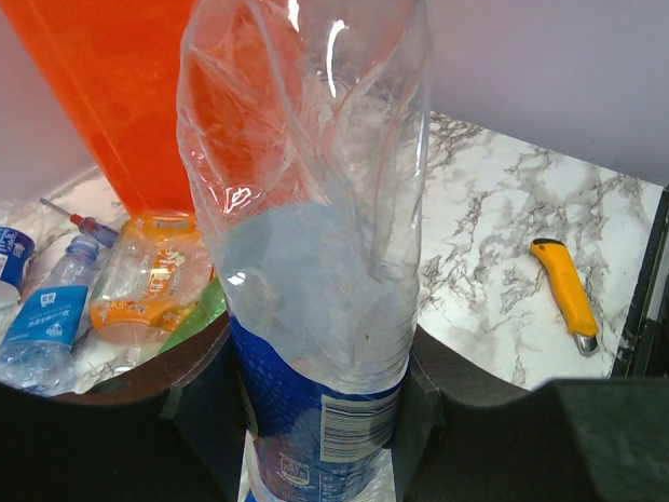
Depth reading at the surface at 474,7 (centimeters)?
62.5 centimeters
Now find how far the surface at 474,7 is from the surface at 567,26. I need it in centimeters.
13.4 centimeters
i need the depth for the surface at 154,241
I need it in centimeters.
46.5 centimeters
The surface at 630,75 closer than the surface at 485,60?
yes
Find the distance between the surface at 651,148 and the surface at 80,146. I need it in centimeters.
83.6 centimeters
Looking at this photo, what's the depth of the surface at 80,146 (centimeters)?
61.9 centimeters
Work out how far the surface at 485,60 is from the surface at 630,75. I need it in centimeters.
20.1 centimeters
